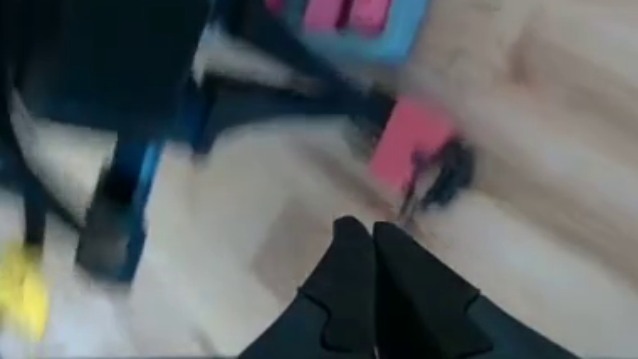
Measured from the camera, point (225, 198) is 289 mm away.
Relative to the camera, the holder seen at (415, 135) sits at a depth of 225 mm.
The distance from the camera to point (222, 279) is 281 mm.
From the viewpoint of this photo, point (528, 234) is 197 mm away.
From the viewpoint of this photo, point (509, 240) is 201 mm away.
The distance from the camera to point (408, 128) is 226 mm.
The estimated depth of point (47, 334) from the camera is 362 mm.
